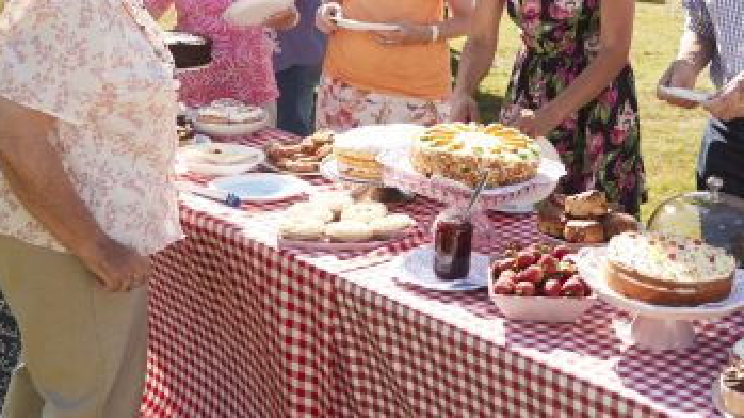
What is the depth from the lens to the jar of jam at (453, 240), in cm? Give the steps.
Edge pixels: (452, 209), (452, 280)
Physical size across the line of sight ≈ 14.9 cm
Apparent size = 280 - 209 = 71 px
Focal length ≈ 1040 px
Depth = focal length * physical size / apparent size = 1040 * 14.9 / 71 = 218.3 cm
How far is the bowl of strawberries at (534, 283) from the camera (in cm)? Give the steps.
Edge pixels: (487, 292), (592, 292)
Physical size across the line of sight ≈ 20.3 cm
Apparent size = 592 - 487 = 105 px
Depth = focal length * physical size / apparent size = 1040 * 20.3 / 105 = 201.1 cm
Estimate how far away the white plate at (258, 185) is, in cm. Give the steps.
Edge pixels: (208, 185), (309, 185)
Physical size across the line of sight ≈ 26.9 cm
Apparent size = 309 - 208 = 101 px
Depth = focal length * physical size / apparent size = 1040 * 26.9 / 101 = 277.0 cm
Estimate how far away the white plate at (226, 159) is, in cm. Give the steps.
Edge pixels: (177, 159), (264, 159)
Physical size across the line of sight ≈ 24.7 cm
Apparent size = 264 - 177 = 87 px
Depth = focal length * physical size / apparent size = 1040 * 24.7 / 87 = 295.3 cm
